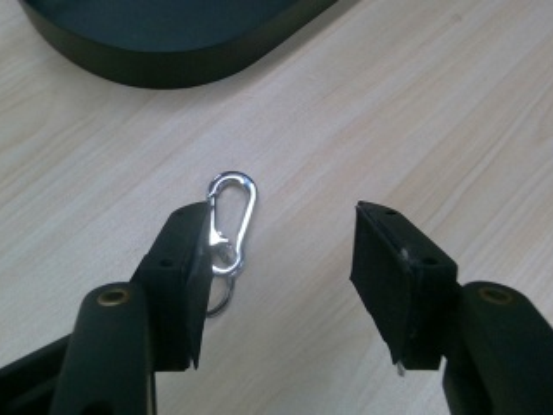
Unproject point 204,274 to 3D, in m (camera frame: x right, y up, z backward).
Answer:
(-0.017, -0.016, -0.089)

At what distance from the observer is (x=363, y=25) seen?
209 mm

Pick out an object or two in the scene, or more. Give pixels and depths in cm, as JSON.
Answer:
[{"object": "carabiner", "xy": [230, 215], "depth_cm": 17.1}]

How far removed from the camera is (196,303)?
0.264 ft

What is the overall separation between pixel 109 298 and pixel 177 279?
1.3 centimetres

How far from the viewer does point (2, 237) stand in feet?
0.49

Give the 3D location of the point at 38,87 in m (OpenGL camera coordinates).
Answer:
(-0.111, 0.056, -0.166)

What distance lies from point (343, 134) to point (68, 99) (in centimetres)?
13.3

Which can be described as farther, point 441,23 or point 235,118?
point 441,23

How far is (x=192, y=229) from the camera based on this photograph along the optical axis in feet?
0.29

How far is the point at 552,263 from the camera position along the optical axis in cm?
19.7

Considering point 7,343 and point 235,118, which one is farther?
point 235,118

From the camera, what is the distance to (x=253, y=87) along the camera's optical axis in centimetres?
18.8

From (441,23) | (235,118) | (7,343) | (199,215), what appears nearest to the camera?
(199,215)

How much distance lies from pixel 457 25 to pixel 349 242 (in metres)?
0.15

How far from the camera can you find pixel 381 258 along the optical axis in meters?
0.09

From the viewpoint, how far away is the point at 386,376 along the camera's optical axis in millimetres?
168

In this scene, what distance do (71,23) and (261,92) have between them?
0.10 metres
